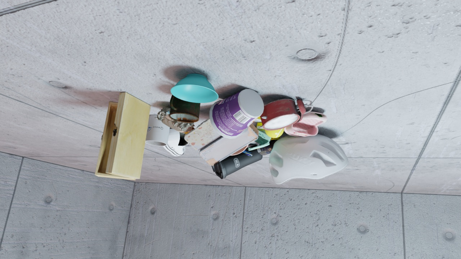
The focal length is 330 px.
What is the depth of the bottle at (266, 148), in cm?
138.7
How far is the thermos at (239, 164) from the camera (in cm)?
146.7
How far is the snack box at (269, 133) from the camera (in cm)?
122.6
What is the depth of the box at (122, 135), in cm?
105.6
